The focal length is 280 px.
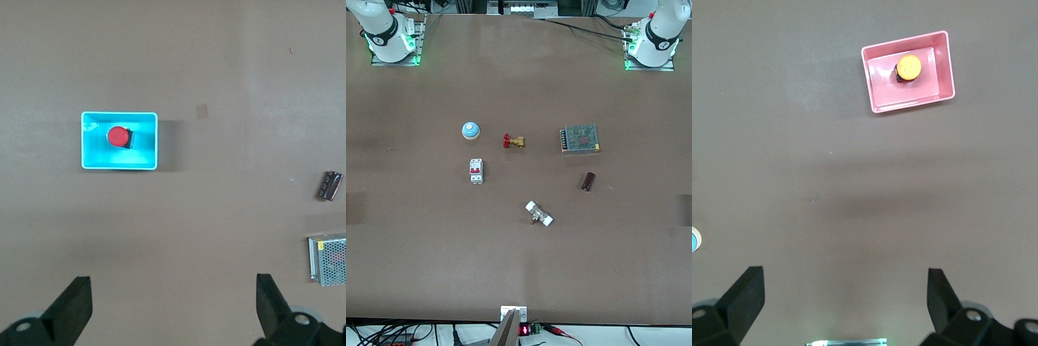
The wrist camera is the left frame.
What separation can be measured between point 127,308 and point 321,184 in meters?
0.509

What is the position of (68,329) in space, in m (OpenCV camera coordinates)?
(-0.046, 0.069, 0.125)

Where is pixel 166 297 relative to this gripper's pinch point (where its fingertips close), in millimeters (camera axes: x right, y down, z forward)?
(-15, 215, 456)

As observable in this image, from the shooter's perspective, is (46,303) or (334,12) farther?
(46,303)

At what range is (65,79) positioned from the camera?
60.7 cm

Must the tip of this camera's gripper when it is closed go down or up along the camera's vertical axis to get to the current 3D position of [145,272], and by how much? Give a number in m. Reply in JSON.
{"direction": "down", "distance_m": 0.157}

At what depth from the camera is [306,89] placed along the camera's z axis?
22.77 inches

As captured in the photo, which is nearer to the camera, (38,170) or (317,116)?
(317,116)

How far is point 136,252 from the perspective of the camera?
0.618 m

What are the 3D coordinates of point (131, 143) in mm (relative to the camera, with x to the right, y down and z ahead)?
(-85, -61, 585)

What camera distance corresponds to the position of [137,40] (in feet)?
1.948

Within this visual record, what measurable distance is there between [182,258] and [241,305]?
0.559 feet

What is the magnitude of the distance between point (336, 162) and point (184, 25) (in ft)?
1.436

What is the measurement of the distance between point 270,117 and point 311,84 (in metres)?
0.112

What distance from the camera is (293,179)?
23.25 inches

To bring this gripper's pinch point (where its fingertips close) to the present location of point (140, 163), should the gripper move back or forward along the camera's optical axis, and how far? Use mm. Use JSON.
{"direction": "forward", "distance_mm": 441}

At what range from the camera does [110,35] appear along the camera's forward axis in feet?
1.956

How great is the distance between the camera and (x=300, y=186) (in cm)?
59.0

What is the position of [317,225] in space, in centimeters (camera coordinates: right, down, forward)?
(32.0, 11.7, 59.3)

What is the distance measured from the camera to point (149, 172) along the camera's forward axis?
0.608 m

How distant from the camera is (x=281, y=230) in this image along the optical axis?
0.598m

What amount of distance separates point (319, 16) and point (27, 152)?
27.03 inches

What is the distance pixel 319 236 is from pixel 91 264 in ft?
1.658

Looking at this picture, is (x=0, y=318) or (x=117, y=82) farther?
(x=0, y=318)

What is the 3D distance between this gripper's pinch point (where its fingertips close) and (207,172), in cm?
44.8
